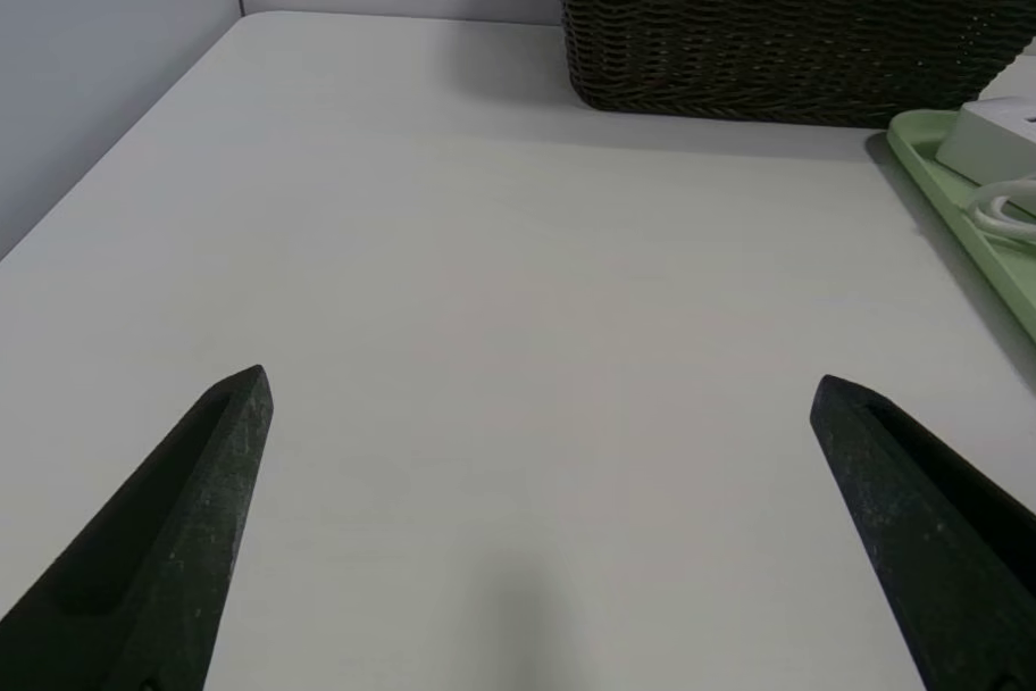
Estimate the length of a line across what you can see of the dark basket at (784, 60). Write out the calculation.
True span ≈ 23.6 cm
Edges: (569, 63), (1007, 63)
Span in pixels = 1007 - 569 = 438 px
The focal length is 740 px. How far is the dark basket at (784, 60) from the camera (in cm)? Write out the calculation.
Distance from the camera = focal length * true span / span in pixels = 740 * 23.6 / 438 = 39.9 cm
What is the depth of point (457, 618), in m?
0.194
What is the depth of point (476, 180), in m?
0.370
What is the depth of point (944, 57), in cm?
39.1
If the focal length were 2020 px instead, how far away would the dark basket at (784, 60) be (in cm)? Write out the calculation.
Distance from the camera = focal length * true span / span in pixels = 2020 * 23.6 / 438 = 108.8 cm
